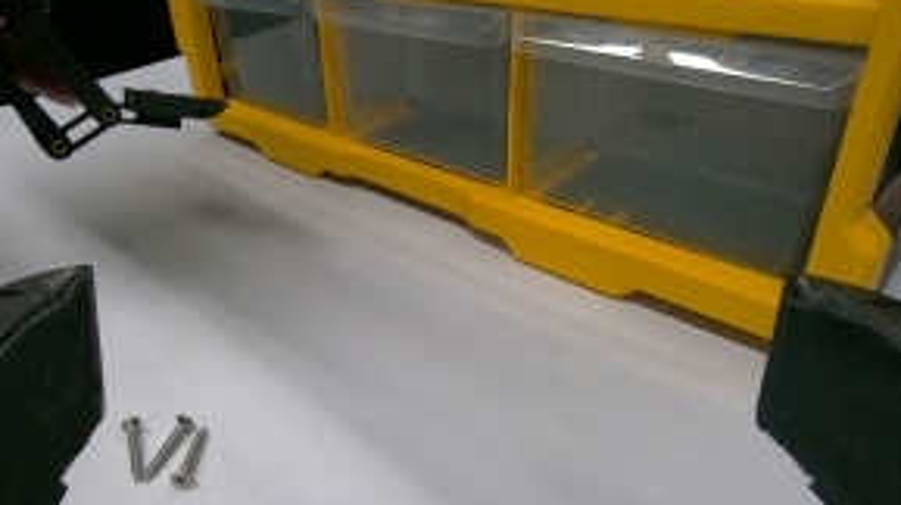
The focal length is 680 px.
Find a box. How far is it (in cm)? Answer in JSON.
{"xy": [684, 123], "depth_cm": 23.7}
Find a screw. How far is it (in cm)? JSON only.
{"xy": [185, 422], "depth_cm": 23.1}
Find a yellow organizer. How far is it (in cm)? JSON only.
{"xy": [506, 10], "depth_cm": 26.4}
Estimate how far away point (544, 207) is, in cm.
29.2
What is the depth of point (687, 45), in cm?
21.6
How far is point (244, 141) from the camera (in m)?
0.459
